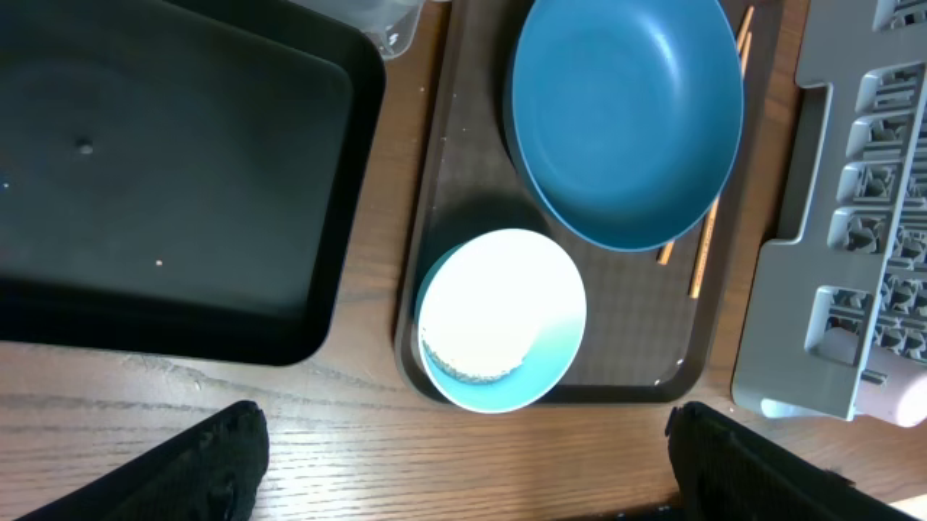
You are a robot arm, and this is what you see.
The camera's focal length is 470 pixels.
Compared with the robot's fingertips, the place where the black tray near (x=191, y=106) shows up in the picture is higher.
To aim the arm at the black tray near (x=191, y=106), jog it 5.9 in left and 1.4 in up.
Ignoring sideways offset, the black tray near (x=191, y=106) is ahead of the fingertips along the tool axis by 7.6 in.
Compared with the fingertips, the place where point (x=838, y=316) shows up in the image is higher.
